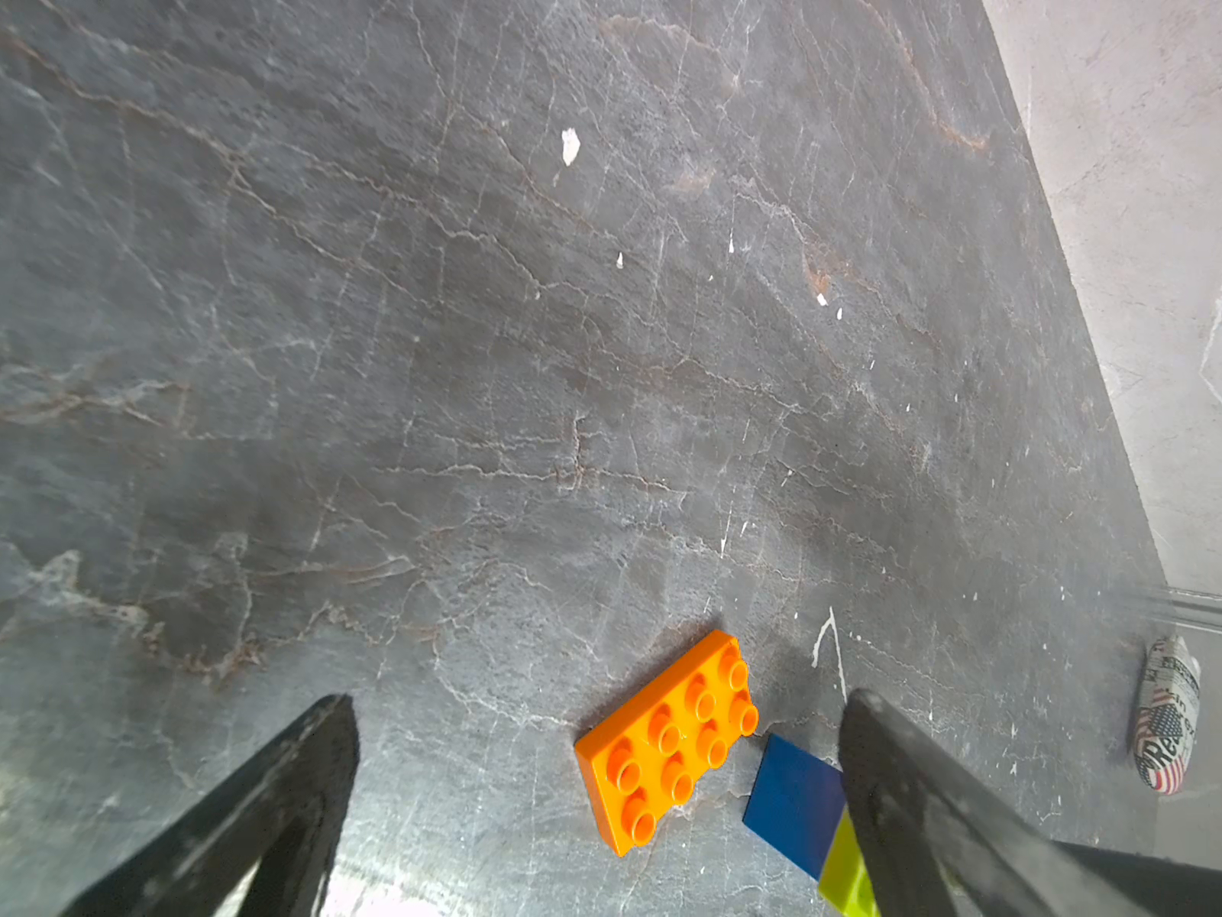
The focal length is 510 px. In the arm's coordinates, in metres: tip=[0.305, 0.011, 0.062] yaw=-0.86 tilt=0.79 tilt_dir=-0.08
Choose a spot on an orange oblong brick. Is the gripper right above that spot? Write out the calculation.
Orange oblong brick: pixel (667, 737)
Where the gripper would land: (489, 653)
Offset right in the image ≈ 0.054 m
Offset up in the image ≈ -0.031 m
Image right, in the arm's axes = (cos(yaw), sin(yaw)) = (cos(-0.86), sin(-0.86)) = (0.652, -0.758)
Image up, in the arm's axes = (-sin(yaw), cos(yaw)) = (0.758, 0.652)
Move = offset right × image right + offset up × image up = 0.054 × (0.652, -0.758) + (-0.031) × (0.758, 0.652) = (0.012, -0.061) m
Goal = tip + move = (0.305, 0.011) + (0.012, -0.061) = (0.317, -0.050) m
Distance to move = √(0.012² + (-0.061)²) = 0.062 m
Lined up (within 0.02 m)? 0.062 ≥ 0.02, so no
